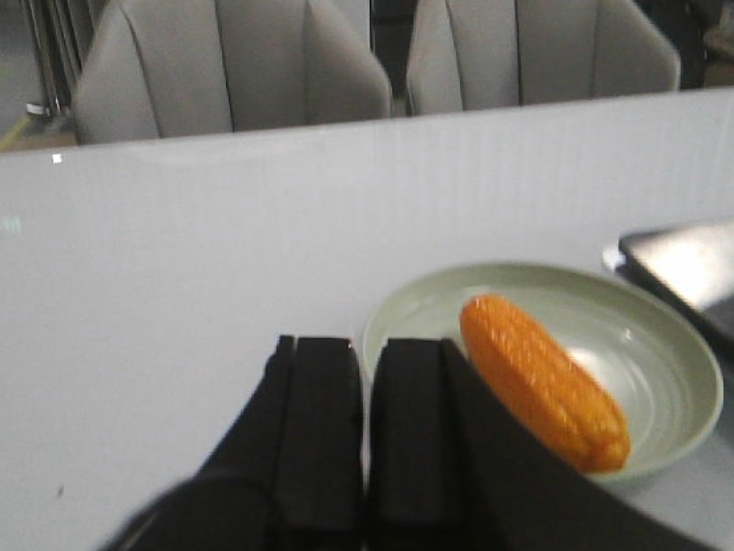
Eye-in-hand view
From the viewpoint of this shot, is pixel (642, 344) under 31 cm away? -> Nope.
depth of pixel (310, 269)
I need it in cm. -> About 52.7 cm.
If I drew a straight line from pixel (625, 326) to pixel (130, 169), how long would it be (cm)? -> About 55.9 cm.
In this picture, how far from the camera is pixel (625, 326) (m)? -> About 0.413 m.
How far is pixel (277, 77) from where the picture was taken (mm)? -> About 1079 mm.
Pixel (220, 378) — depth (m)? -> About 0.411 m.
